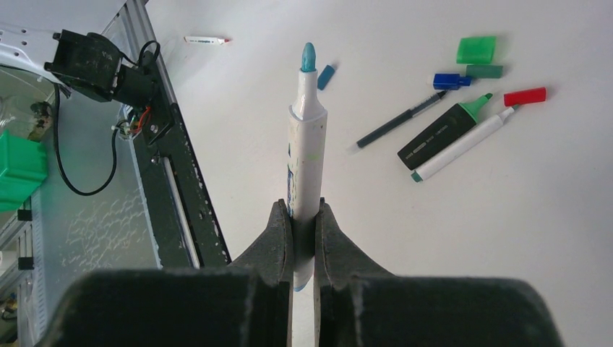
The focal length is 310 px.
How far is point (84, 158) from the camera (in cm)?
65.7
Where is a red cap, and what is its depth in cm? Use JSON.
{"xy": [533, 95], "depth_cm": 26.7}
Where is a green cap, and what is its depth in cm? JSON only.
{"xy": [476, 50], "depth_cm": 29.5}
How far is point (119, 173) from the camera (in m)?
0.574
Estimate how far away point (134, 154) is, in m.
0.561
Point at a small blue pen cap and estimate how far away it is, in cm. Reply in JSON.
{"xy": [447, 81], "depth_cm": 30.2}
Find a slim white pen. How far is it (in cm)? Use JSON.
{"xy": [492, 123], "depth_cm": 27.7}
